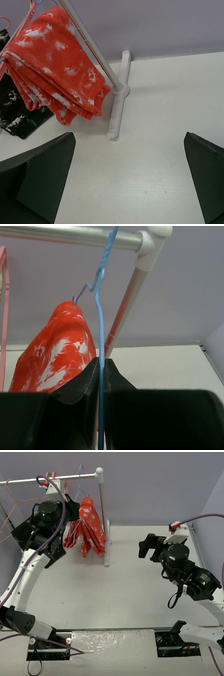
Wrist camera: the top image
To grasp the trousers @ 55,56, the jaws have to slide left.
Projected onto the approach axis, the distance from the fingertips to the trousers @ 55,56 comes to 11.8 in.
